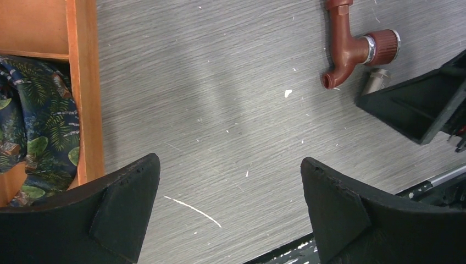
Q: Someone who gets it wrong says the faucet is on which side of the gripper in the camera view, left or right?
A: left
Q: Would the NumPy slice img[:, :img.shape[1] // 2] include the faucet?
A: no
